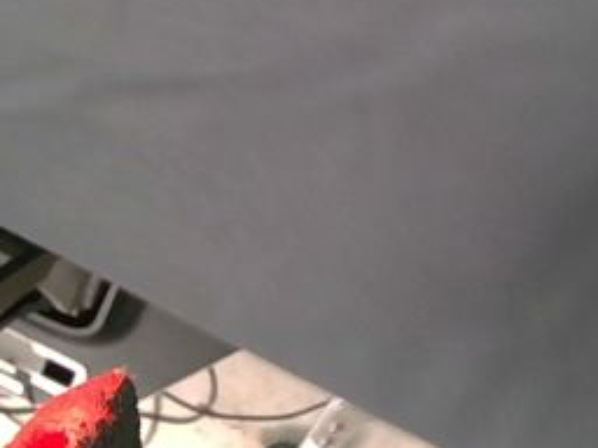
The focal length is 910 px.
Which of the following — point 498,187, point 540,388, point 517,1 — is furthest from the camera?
point 540,388

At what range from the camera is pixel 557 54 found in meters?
0.22

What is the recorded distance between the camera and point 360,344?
269 millimetres

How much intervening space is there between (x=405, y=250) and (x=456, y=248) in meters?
0.01

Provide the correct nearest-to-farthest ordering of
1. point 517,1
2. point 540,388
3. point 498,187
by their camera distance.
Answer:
point 517,1
point 498,187
point 540,388

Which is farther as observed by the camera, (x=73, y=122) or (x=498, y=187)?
(x=73, y=122)

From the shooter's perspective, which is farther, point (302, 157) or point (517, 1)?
point (302, 157)

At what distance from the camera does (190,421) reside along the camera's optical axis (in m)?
1.51

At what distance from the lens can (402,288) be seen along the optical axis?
258 millimetres

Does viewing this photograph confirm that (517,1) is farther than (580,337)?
No

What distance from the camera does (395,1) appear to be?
0.23 m

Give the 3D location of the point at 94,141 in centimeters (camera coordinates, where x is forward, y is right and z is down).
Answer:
(26.2, -5.8, -2.4)

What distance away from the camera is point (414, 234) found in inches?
9.84

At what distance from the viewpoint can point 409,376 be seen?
0.27 metres

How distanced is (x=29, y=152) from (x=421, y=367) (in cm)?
13.2

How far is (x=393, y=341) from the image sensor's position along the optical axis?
0.872ft

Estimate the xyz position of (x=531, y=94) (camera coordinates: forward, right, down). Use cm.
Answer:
(22.7, 6.0, -3.3)

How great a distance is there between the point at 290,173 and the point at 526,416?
0.327 feet

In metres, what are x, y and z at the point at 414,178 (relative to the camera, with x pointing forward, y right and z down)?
(0.243, 0.032, -0.012)

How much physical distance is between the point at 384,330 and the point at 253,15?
0.10 meters

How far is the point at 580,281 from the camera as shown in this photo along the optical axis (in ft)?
0.80

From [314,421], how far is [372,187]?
124.9 centimetres

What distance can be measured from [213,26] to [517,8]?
0.08 metres
